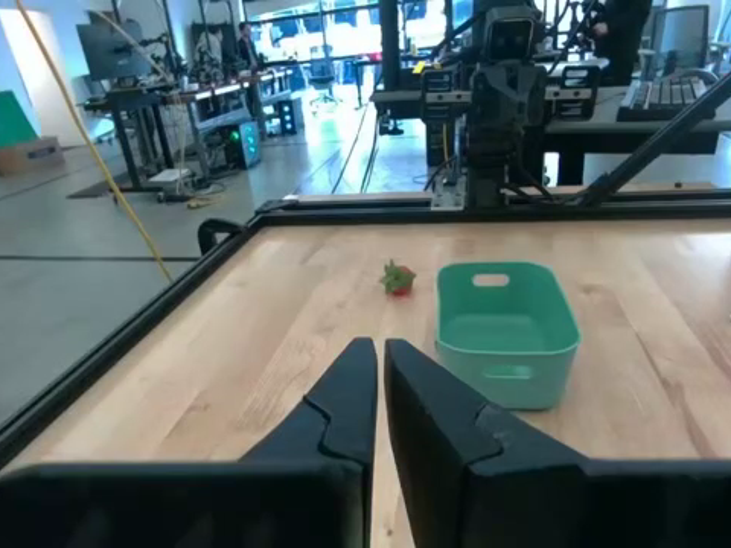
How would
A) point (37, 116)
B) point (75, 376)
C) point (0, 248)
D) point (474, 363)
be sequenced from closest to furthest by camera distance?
point (474, 363) → point (75, 376) → point (0, 248) → point (37, 116)

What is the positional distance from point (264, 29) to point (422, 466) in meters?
5.262

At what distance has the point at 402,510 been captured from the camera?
0.991ft

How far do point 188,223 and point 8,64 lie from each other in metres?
3.713

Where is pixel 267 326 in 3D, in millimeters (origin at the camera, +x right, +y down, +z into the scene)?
(-106, 56, 524)

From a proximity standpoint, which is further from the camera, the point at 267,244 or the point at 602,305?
the point at 267,244

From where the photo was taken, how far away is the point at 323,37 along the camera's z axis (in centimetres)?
462.2

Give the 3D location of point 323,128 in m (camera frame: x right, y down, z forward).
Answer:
(-0.458, -1.560, 5.287)

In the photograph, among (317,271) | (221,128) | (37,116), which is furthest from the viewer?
(37,116)

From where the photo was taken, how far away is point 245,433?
1.231 feet

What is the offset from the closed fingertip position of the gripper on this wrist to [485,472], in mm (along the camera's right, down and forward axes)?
(10, 2, -53)

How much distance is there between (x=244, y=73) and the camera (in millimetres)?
4703

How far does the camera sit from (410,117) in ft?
3.926

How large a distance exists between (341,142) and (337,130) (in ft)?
0.714

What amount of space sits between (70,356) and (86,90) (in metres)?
3.604

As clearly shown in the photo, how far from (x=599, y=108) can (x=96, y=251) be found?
312.8 cm

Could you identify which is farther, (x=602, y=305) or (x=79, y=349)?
(x=79, y=349)

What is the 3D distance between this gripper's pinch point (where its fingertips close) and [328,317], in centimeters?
42.5

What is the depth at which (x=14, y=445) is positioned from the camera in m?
0.365

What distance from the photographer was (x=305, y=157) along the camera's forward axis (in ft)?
15.568

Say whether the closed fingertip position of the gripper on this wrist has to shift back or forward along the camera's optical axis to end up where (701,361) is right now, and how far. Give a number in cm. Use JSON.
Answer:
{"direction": "forward", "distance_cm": 30.3}

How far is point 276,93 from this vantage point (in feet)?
16.156

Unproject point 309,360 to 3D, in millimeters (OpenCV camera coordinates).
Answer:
(-53, 81, 461)

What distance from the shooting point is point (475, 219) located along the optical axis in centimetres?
75.6

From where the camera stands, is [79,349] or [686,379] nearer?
[686,379]

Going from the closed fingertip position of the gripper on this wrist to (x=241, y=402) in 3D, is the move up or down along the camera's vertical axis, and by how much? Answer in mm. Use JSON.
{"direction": "down", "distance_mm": 88}

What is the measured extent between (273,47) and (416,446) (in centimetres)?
523.9
